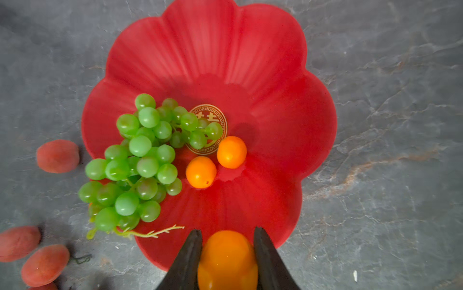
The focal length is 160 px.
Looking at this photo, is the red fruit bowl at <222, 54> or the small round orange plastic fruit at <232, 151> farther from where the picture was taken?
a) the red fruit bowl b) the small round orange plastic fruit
a
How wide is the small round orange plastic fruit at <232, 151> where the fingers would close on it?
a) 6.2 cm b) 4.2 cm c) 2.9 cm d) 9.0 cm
c
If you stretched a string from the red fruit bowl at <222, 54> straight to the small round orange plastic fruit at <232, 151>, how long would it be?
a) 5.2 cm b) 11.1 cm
b
